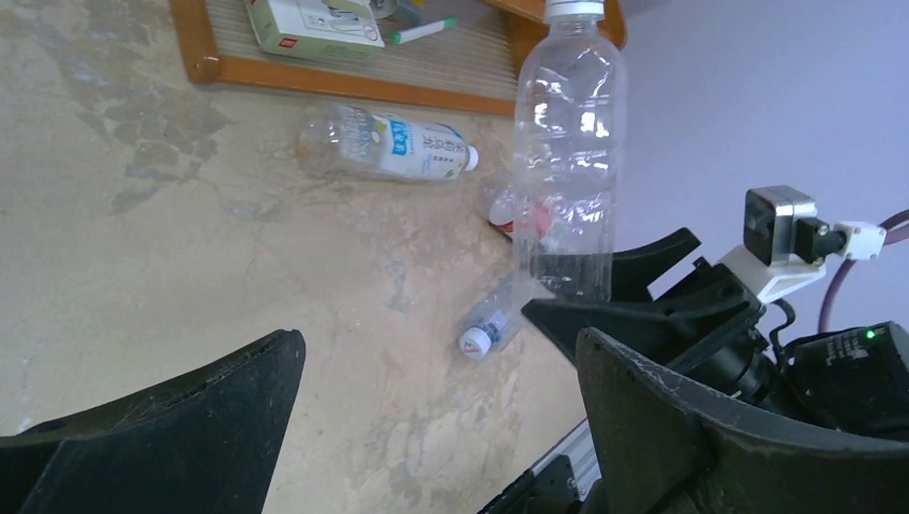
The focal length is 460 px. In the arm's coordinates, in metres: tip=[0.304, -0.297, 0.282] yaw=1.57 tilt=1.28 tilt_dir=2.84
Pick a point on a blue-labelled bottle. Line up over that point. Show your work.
Blue-labelled bottle: at (386, 145)
Spot straight below the gripper: (183, 375)
Error right in the picture ≈ 0.113 m
Error up in the picture ≈ 0.209 m
Picture right, in the arm's axes = (cos(yaw), sin(yaw)) = (cos(1.57), sin(1.57)) = (0.001, 1.000)
Picture up, in the arm's axes = (-sin(yaw), cos(yaw)) = (-1.000, 0.001)
Move = error right × picture right + error up × picture up = 0.113 × (0.001, 1.000) + 0.209 × (-1.000, 0.001) = (-0.209, 0.113) m
New position = tip + move = (0.304, -0.297) + (-0.209, 0.113) = (0.095, -0.184) m
Length of the move = √((-0.209)² + 0.113²) = 0.238 m
Lined up before the move (within 0.02 m)? 0.238 ≥ 0.02, so no
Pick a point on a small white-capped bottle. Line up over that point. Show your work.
Small white-capped bottle: at (488, 327)
Spot straight below the gripper: (183, 375)
Error right in the picture ≈ 0.280 m
Error up in the picture ≈ 0.066 m
Picture right, in the arm's axes = (cos(yaw), sin(yaw)) = (cos(1.57), sin(1.57)) = (0.001, 1.000)
Picture up, in the arm's axes = (-sin(yaw), cos(yaw)) = (-1.000, 0.001)
Move = error right × picture right + error up × picture up = 0.280 × (0.001, 1.000) + 0.066 × (-1.000, 0.001) = (-0.066, 0.280) m
New position = tip + move = (0.304, -0.297) + (-0.066, 0.280) = (0.238, -0.017) m
Length of the move = √((-0.066)² + 0.280²) = 0.288 m
Lined up before the move (within 0.02 m)? 0.288 ≥ 0.02, so no
